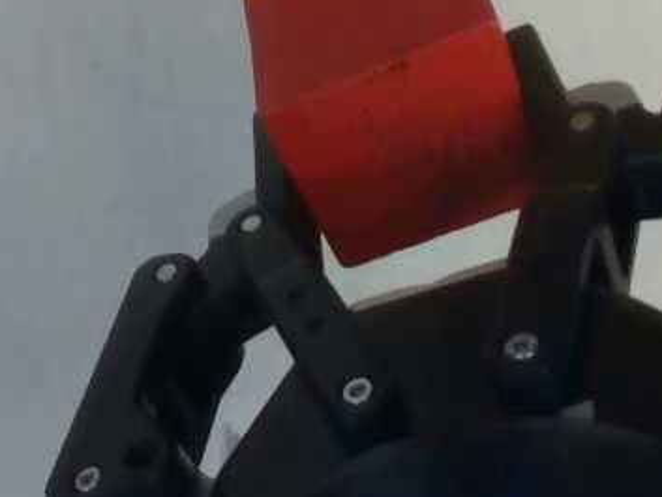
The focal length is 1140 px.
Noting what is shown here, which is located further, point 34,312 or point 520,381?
point 34,312

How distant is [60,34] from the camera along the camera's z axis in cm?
41.5

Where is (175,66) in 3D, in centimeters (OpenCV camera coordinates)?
(-5.9, -6.9, 43.0)

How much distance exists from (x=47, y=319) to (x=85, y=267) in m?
0.035

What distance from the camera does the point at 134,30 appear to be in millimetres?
418

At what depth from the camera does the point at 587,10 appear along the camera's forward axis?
0.442m

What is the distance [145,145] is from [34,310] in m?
0.100

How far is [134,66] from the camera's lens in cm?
42.7

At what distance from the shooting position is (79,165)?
45.2 centimetres

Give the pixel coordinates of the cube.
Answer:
(387, 81)

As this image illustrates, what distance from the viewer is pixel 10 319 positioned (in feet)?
1.634

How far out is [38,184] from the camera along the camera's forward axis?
455 mm

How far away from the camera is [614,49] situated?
45.5 centimetres

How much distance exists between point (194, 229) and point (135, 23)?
10.0 cm

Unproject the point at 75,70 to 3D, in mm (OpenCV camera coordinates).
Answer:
(-95, -67, 424)

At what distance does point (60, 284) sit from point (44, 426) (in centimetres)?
9.2
